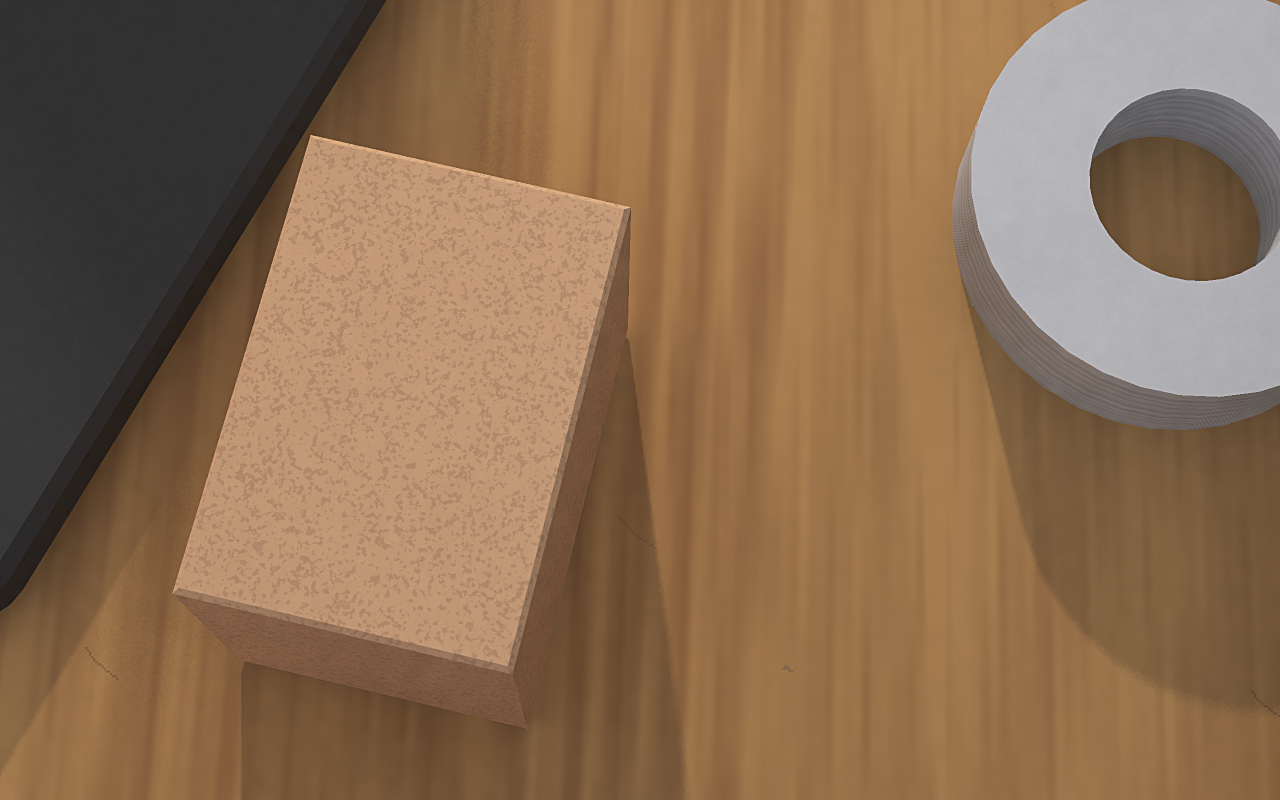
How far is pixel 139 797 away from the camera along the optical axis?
0.323 m

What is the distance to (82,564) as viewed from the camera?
1.092ft

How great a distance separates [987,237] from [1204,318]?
0.035 metres

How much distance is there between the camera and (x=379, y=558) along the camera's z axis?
0.278 metres

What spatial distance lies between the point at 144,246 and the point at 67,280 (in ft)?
0.042

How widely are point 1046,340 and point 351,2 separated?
123 mm

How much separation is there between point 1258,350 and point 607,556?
10.4 centimetres

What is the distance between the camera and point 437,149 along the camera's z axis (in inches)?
13.90

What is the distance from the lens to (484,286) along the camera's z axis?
28.9cm

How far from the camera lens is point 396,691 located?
320 mm

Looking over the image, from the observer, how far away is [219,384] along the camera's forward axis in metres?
0.341

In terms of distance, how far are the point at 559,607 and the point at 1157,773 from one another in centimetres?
9.4

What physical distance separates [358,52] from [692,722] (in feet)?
0.407

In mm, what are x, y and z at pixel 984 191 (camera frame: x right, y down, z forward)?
(53, -32, 332)

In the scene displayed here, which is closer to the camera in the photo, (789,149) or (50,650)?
(50,650)

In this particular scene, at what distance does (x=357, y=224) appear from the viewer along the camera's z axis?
29.1 centimetres

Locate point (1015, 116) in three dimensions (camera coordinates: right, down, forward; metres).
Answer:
(0.059, -0.044, 0.335)

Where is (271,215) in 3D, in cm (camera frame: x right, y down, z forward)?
(-6.0, -3.0, 34.9)

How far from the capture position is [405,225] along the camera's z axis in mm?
291
